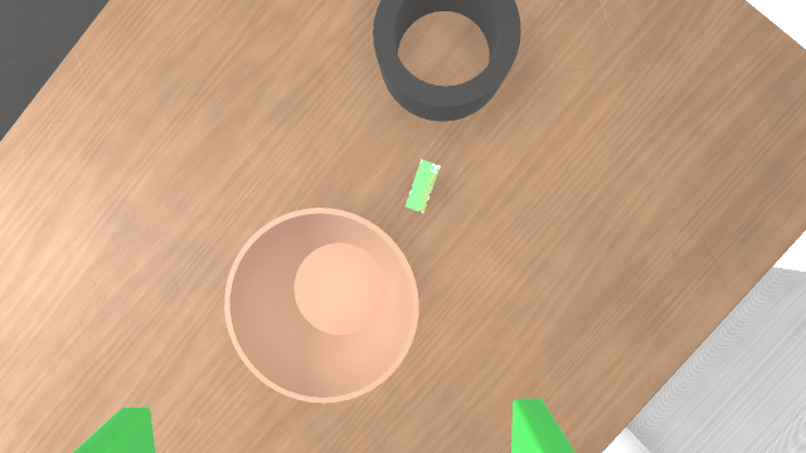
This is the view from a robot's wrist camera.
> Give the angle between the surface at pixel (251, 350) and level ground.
about 84 deg
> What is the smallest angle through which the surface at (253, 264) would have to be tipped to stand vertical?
about 13 deg
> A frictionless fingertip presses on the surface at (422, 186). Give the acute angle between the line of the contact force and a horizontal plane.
about 90 deg
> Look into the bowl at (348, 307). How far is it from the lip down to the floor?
about 66 mm
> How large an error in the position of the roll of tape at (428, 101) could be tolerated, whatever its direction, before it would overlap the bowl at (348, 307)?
about 92 mm
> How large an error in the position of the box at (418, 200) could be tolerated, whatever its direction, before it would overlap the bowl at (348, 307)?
about 23 mm
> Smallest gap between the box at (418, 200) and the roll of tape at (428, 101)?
about 40 mm
